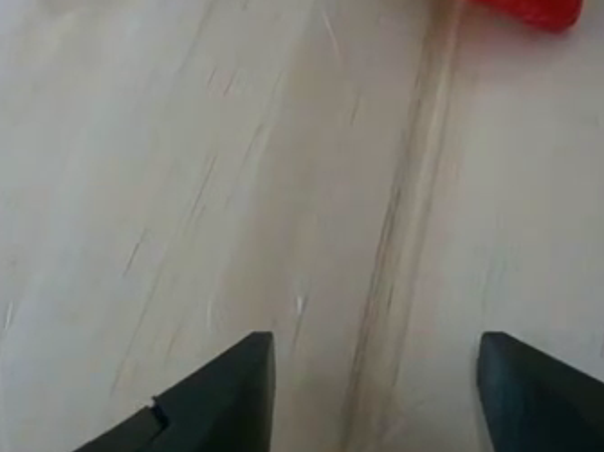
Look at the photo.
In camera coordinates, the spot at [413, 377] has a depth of 0.110 m.
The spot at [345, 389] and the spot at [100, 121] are 0.089 m apart.
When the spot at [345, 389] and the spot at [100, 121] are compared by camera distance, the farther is the spot at [100, 121].
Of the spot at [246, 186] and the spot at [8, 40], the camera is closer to the spot at [246, 186].
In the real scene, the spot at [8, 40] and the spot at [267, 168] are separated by 0.086 m, point to point.
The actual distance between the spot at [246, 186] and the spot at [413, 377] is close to 0.056 m.
